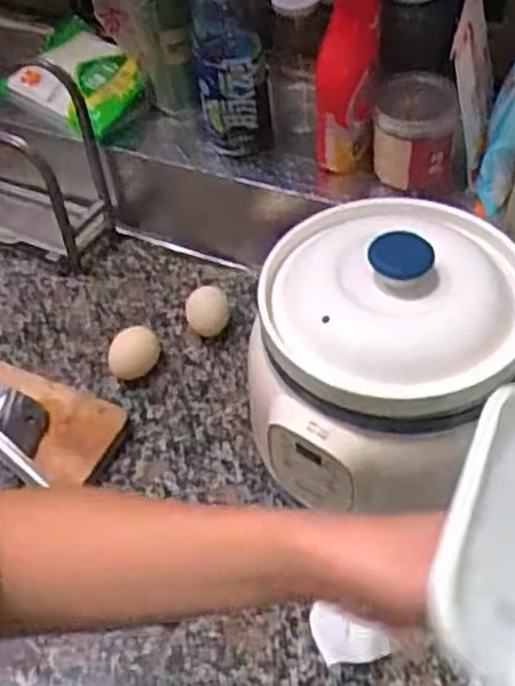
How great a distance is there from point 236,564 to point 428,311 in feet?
0.822

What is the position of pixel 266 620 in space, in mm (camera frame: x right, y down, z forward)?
(7, 220, 622)

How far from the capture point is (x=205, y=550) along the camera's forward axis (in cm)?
38.1

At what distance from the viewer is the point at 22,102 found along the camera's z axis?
2.898ft

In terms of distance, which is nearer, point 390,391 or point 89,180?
point 390,391

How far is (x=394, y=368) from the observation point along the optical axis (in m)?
0.531

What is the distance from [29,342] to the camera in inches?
32.27

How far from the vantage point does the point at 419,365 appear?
52.7cm

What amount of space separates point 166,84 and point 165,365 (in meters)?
0.320

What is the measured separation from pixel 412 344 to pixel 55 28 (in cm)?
69.1

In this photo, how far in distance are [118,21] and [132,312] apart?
31.6 centimetres

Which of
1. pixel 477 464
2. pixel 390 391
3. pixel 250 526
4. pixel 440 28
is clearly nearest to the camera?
pixel 477 464

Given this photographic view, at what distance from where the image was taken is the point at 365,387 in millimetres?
519

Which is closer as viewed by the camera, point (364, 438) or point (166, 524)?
point (166, 524)

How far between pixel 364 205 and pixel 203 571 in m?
0.360

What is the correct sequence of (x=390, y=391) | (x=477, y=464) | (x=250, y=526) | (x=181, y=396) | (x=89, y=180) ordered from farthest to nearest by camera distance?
(x=89, y=180)
(x=181, y=396)
(x=390, y=391)
(x=250, y=526)
(x=477, y=464)

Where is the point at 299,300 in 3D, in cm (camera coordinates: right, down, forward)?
(3.2, -3.3, 57.3)

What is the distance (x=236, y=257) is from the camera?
0.891 m

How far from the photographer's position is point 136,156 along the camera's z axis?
819 millimetres

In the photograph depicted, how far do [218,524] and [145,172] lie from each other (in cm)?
54.0

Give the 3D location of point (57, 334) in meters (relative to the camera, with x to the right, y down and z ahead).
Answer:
(-0.215, -0.010, 0.822)

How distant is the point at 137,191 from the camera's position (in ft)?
2.825

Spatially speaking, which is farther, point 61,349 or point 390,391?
point 61,349
